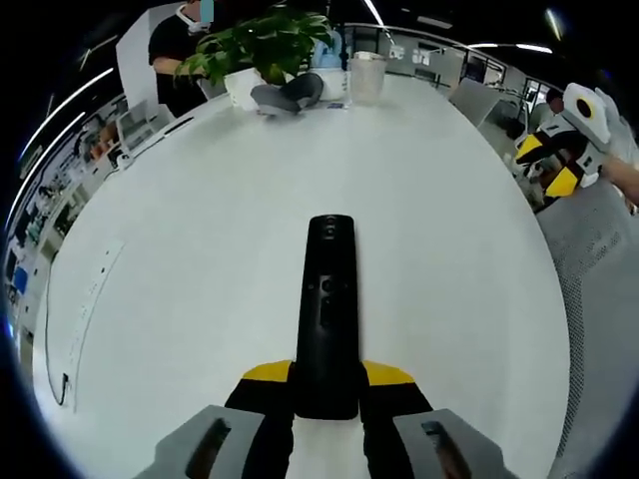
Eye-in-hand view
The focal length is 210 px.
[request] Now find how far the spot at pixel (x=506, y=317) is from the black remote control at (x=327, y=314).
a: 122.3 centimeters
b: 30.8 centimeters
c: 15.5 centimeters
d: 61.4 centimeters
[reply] c
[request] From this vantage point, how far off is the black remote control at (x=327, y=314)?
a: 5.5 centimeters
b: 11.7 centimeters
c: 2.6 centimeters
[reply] b
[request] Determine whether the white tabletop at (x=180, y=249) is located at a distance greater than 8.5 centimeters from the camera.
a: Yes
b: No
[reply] a
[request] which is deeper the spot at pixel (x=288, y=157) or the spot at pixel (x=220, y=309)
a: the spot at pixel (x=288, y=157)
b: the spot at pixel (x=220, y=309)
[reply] a
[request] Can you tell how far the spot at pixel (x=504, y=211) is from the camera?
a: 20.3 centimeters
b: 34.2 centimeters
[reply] a
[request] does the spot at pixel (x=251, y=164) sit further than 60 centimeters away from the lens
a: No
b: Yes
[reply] a
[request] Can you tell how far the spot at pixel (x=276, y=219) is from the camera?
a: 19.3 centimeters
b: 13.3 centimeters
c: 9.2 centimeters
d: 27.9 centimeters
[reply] a
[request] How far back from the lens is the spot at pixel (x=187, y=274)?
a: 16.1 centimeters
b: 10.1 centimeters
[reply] a
